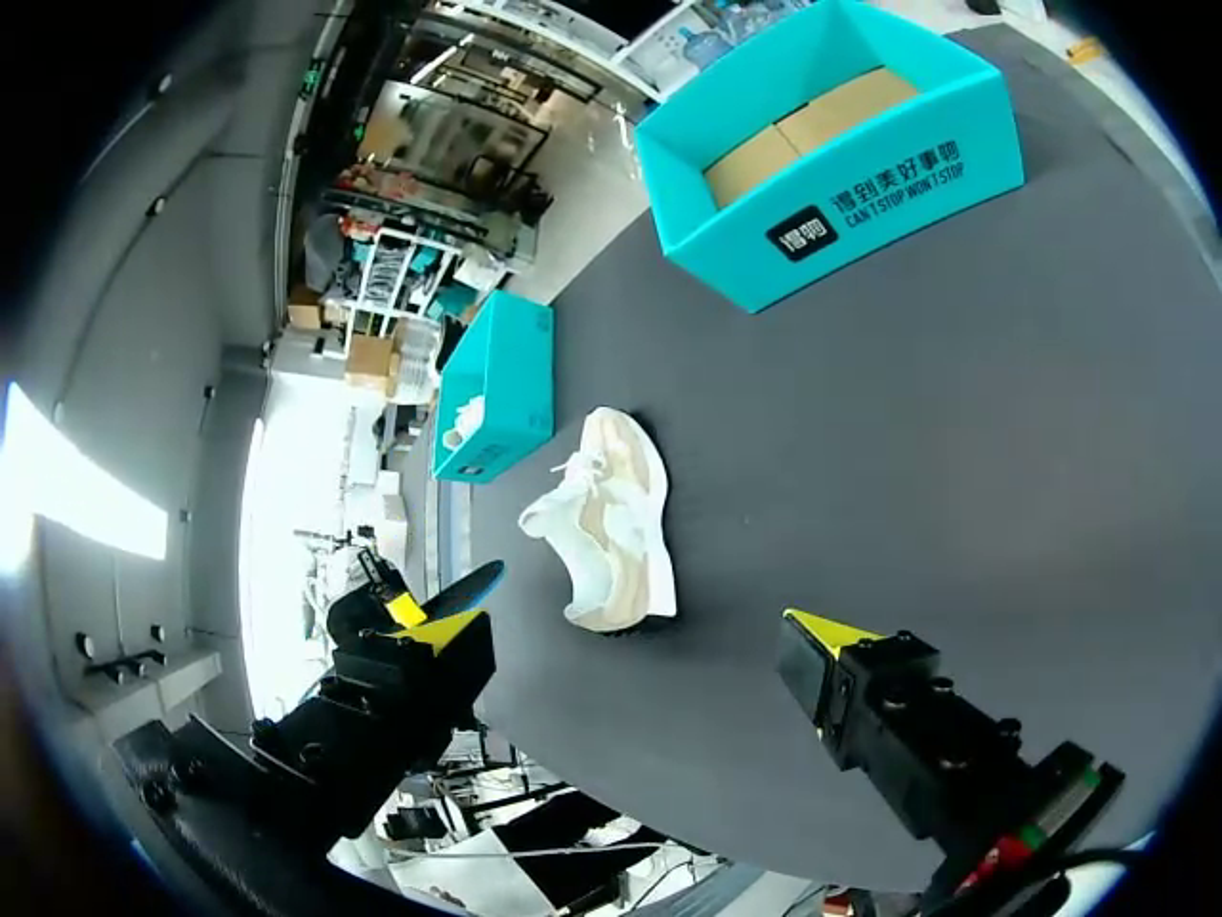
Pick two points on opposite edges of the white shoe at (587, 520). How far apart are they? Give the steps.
True span ≈ 16.4 cm
Endpoints: (520, 526), (661, 515)
Apparent span = √((661 − 520)² + (526 − 515)²) = 141 px
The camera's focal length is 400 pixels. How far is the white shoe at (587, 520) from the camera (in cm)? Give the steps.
Depth = focal length × true span ÷ apparent span = 400 × 16.4 ÷ 141 = 46.5 cm
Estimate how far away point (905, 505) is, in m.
0.277
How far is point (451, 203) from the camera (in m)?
2.598
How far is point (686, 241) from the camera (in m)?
0.307
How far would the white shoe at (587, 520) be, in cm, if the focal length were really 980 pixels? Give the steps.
Depth = focal length × true span ÷ apparent span = 980 × 16.4 ÷ 141 = 114.0 cm
